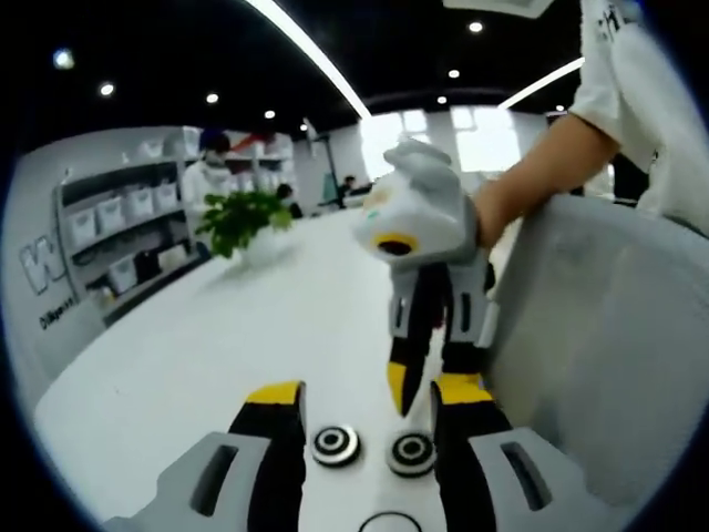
Input: Estimate the camera's range to point x=481, y=325.
Output: 0.134 m
Input: Estimate the camera's range to point x=486, y=161.
Output: 4.079 m
Input: Estimate the camera's range to point x=334, y=387.
Output: 0.236 m
Input: Estimate the camera's range to point x=407, y=151.
Output: 0.128 m
Input: Estimate the camera's range to point x=481, y=143.
Output: 3.984 m
Input: Estimate the camera's range to point x=386, y=307.
Output: 0.376 m
Input: What distance is point x=510, y=153 from the camera at?
Output: 3.875 m
Input: Can you measure point x=407, y=151 to point x=481, y=143?
Output: 5.305 m
